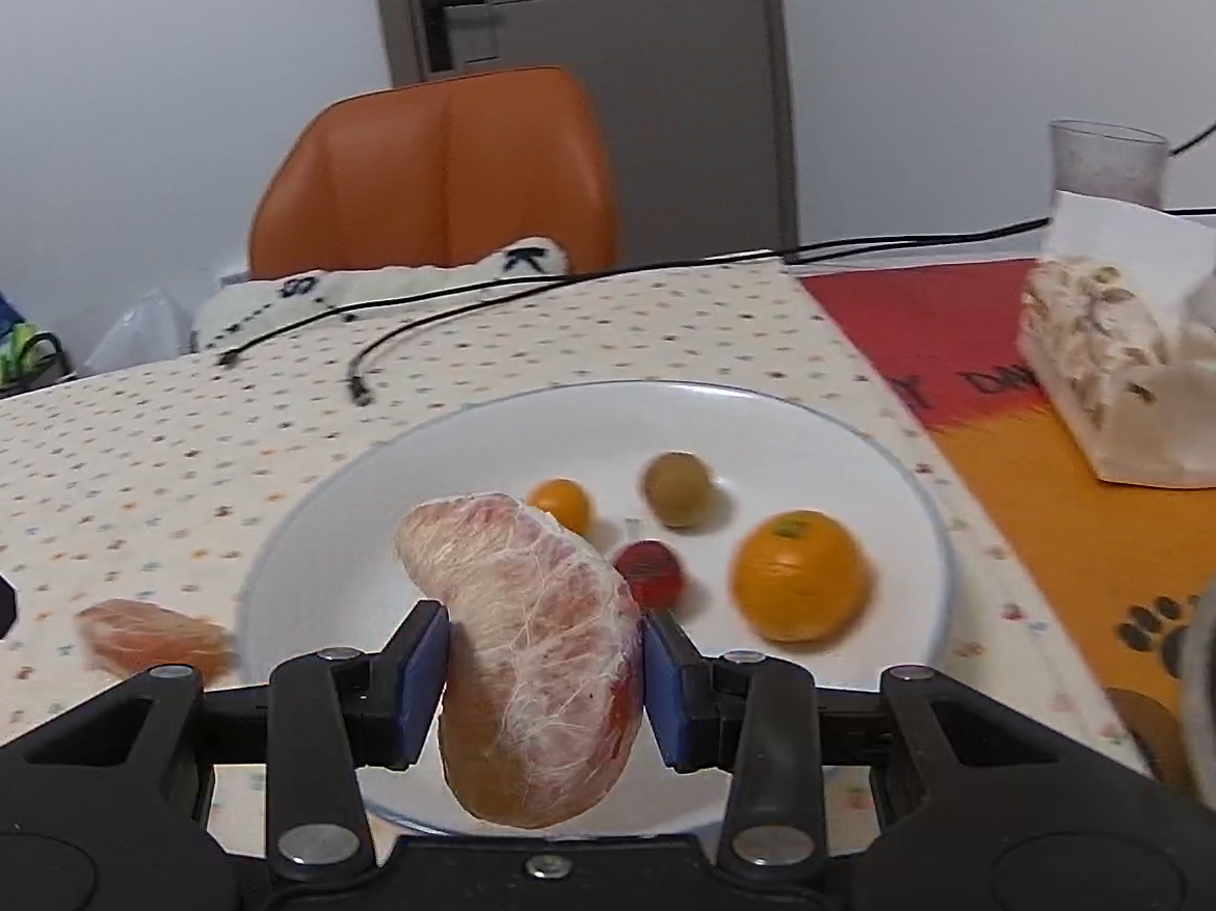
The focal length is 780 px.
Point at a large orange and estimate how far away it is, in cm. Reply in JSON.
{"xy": [799, 582], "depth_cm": 20.0}
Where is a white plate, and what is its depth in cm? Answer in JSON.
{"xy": [326, 582], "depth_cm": 24.5}
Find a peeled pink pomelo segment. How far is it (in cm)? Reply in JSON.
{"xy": [539, 713], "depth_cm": 11.5}
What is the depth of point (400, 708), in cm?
9.4
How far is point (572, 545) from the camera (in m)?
0.140
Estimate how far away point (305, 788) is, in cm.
6.4
